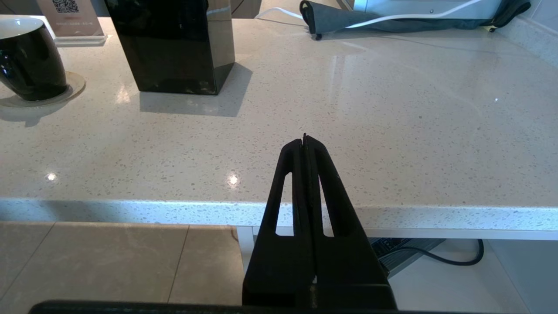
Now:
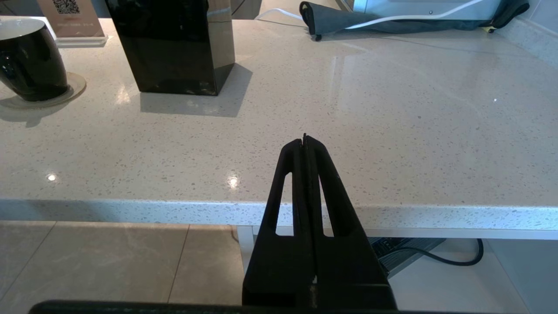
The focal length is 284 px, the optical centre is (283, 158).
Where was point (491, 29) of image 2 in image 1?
[492, 28]
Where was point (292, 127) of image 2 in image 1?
[293, 127]
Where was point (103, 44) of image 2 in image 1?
[102, 43]
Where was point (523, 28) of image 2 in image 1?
[525, 27]
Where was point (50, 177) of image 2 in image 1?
[49, 177]
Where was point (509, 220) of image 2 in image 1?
[511, 221]
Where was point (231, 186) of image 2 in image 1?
[231, 187]
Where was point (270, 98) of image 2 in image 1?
[270, 98]
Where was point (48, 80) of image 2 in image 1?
[47, 79]
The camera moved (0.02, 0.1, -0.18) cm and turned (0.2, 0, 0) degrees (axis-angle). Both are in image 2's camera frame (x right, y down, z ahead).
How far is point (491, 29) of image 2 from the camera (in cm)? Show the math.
Same point in image 1: (492, 28)
Lens distortion: small
Without the rotation = (492, 28) rotated by (-0.2, 0, 0) degrees = (492, 29)
Disparity in x = 492 - 491 = 1 px, too small to triangulate
Estimated depth: about 70.1 cm
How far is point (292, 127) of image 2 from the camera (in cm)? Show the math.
Same point in image 1: (293, 127)
Lens distortion: small
Without the rotation = (293, 127) rotated by (-0.2, 0, 0) degrees = (293, 128)
Disparity in x = 293 - 292 = 1 px, too small to triangulate
Estimated depth: about 39.7 cm
